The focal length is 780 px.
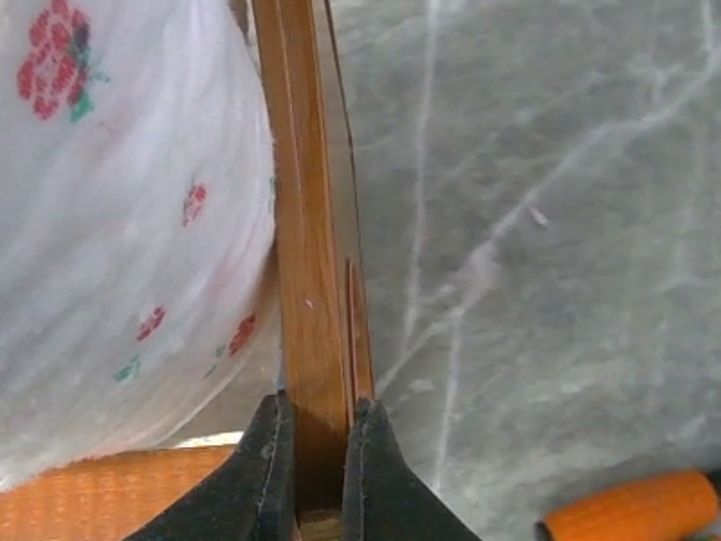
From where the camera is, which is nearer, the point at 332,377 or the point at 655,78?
the point at 332,377

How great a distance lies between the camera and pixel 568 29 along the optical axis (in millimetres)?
343

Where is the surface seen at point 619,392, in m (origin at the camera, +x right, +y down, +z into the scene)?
(0.102, 0.048, 0.306)

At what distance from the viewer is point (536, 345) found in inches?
12.29

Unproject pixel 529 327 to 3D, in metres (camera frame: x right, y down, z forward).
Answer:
(0.068, 0.023, 0.314)

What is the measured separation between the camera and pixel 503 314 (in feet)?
1.037

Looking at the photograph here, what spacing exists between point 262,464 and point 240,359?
5.2cm

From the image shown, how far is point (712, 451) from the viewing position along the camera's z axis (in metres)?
0.298

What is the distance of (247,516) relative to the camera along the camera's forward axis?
87 millimetres

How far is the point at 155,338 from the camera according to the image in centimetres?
12.6

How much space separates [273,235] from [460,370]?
0.192m

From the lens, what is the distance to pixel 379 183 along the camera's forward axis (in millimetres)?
332

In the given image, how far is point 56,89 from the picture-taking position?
0.077 m

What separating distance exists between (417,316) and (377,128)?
0.083 metres

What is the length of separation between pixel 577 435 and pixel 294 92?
0.706ft

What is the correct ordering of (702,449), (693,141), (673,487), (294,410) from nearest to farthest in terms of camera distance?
(294,410) → (673,487) → (702,449) → (693,141)

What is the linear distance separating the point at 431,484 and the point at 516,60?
18.2 centimetres

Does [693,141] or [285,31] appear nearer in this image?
[285,31]

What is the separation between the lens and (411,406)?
309 mm

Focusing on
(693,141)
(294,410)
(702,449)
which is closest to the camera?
(294,410)

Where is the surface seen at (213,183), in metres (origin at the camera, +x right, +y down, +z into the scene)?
(-0.021, -0.012, 0.111)

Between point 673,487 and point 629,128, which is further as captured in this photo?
point 629,128

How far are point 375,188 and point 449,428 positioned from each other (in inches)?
4.08
